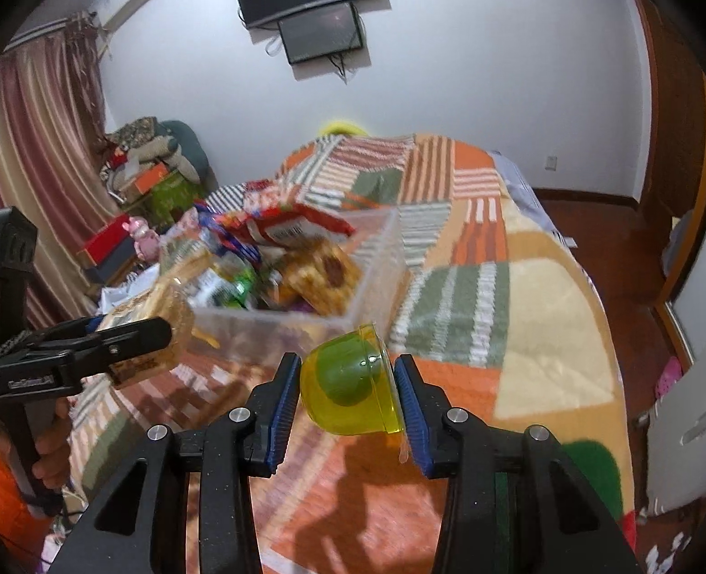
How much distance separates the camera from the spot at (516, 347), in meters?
Depth: 0.198 meters.
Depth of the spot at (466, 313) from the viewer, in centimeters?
About 22.4 centimeters.
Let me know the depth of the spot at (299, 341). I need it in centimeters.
Around 18.6 centimeters.
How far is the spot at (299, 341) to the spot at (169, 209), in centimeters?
160.5 centimeters or so.
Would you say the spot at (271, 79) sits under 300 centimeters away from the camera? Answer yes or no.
yes
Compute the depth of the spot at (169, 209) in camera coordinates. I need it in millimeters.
1327 millimeters from the camera.
